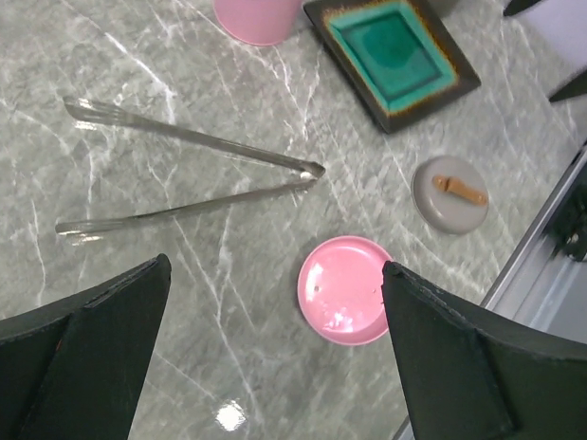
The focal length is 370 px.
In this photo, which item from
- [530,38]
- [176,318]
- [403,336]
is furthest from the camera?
[530,38]

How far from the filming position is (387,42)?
0.533 m

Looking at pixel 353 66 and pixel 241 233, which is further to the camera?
pixel 353 66

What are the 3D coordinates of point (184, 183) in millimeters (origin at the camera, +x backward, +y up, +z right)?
(-392, 39, -115)

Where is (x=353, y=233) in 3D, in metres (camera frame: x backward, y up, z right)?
(-0.440, -0.016, 0.071)

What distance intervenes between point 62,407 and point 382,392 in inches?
14.90

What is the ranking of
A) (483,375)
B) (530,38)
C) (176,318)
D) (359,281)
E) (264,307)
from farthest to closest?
(530,38)
(359,281)
(264,307)
(176,318)
(483,375)

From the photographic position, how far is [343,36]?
19.95 inches

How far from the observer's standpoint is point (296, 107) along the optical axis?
0.465 metres

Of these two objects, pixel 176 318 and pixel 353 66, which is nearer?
pixel 176 318

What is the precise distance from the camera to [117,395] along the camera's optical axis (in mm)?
105

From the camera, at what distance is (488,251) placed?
49.9 cm

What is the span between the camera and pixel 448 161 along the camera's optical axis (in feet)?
1.611

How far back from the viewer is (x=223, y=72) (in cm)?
44.6

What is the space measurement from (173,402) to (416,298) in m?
0.301

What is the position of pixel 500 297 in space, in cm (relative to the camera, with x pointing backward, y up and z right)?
(-48.4, -10.1, 27.1)

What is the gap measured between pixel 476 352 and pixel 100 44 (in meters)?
0.470

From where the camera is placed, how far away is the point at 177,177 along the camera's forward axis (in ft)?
1.285

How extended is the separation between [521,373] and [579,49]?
2.887 ft

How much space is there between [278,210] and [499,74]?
0.467 meters

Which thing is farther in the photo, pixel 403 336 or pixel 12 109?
pixel 12 109

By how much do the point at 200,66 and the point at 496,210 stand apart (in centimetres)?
44.0

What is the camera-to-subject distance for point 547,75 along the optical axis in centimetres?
65.6
